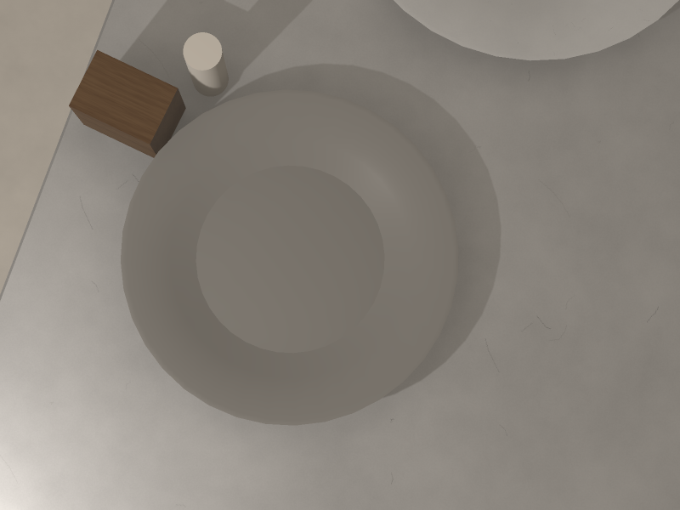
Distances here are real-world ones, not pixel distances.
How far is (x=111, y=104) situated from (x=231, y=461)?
23.1cm

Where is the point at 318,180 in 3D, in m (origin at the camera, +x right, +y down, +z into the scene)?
(-0.014, -0.047, 0.836)

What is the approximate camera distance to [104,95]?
787 mm

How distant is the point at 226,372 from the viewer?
0.81m

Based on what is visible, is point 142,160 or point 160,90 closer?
point 160,90

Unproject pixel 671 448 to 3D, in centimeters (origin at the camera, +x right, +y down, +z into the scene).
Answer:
(20.8, 12.2, 82.9)

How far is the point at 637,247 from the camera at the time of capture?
33.14 inches

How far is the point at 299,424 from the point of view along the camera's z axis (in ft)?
2.63

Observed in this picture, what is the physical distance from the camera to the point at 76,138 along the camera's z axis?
33.04 inches

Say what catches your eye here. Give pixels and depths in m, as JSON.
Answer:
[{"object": "plate", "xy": [289, 257], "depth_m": 0.831}, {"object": "block", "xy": [127, 104], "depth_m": 0.787}]

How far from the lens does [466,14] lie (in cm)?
84.1

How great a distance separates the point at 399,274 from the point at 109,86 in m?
0.21

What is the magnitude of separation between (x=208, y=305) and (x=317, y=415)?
0.322ft

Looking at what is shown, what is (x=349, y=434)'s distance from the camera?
0.82 meters

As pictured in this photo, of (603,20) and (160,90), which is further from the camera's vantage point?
(603,20)

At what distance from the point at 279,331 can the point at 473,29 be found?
0.23 meters

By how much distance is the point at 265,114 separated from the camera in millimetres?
826
